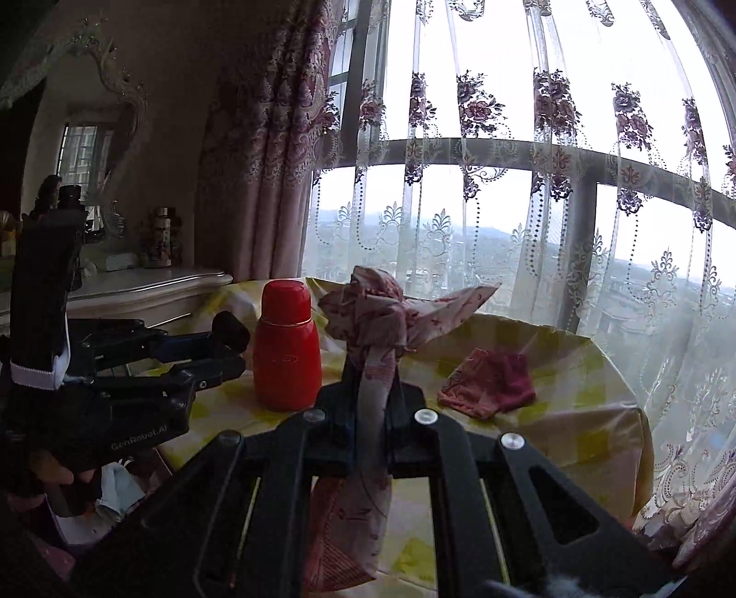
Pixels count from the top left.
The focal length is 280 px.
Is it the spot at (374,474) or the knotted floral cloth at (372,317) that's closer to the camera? spot at (374,474)
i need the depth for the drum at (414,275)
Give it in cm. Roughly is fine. Drum not visible
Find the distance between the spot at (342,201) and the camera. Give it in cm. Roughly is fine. 83
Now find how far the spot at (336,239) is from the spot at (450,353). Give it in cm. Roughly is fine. 47
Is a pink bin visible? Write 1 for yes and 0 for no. 0
